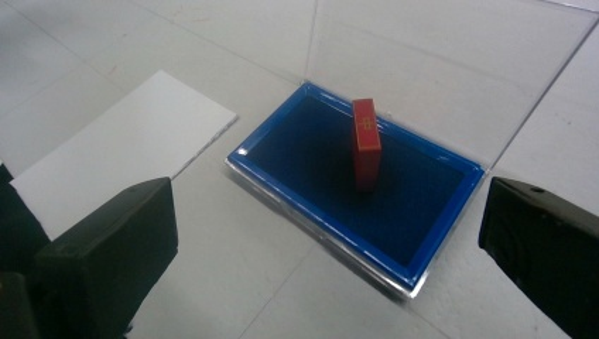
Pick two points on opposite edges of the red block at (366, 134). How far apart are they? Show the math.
Real size ≈ 5.0 cm
Opposite edges: (365, 99), (368, 191)
Size in the image = √((368 − 365)² + (191 − 99)²) = 92 px
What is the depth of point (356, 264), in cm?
17.0
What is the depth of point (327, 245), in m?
0.178
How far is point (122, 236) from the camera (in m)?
0.065
